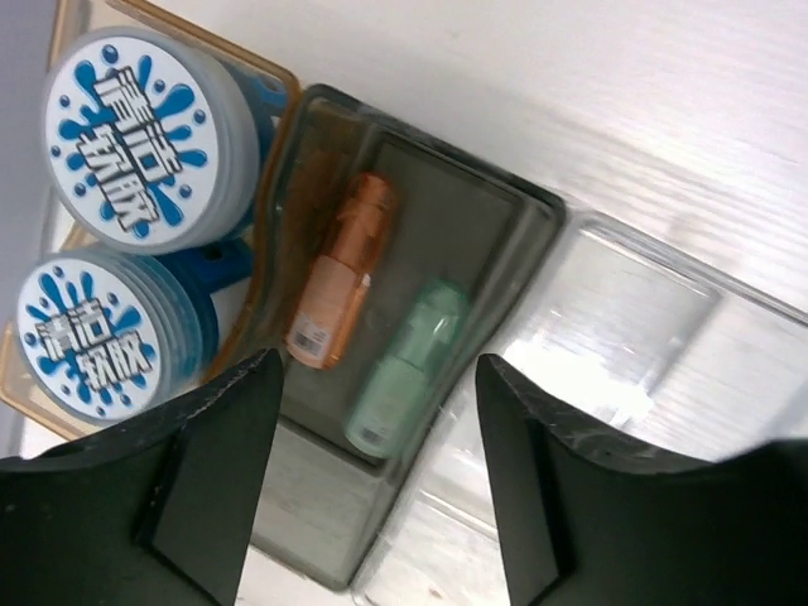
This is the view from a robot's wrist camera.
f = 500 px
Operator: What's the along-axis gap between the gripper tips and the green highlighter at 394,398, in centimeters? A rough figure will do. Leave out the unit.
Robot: 2
